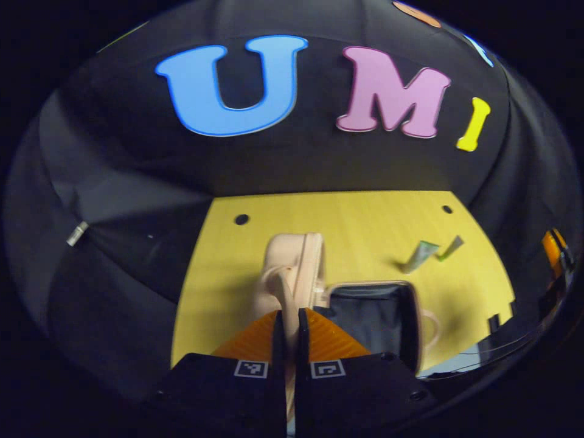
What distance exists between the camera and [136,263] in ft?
1.592

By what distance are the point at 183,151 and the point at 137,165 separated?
195 mm

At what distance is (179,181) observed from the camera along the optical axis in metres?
0.566

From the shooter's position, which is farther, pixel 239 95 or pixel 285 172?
pixel 285 172

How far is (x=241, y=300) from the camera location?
0.448 metres

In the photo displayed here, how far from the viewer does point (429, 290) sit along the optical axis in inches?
17.29

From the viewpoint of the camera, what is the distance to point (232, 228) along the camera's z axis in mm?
629

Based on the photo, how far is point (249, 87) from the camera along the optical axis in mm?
333

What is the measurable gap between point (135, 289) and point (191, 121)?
1.953 feet

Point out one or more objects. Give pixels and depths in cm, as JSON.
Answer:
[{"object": "yellow table", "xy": [220, 274], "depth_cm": 50.3}, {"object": "slim green tube", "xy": [451, 248], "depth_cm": 45.3}, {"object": "white-and-green tube", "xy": [420, 257], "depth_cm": 43.1}]

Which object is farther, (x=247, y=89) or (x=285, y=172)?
(x=285, y=172)

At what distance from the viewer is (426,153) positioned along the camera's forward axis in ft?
1.739

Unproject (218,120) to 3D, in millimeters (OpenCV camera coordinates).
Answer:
(-178, -274, 394)

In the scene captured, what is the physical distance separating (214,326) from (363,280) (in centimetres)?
42.1

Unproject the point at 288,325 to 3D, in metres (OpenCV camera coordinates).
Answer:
(-0.002, 0.078, 0.108)

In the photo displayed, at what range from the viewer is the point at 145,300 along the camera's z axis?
1.450 ft

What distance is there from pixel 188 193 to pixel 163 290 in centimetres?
40.0

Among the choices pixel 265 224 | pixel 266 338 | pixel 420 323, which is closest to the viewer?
pixel 266 338
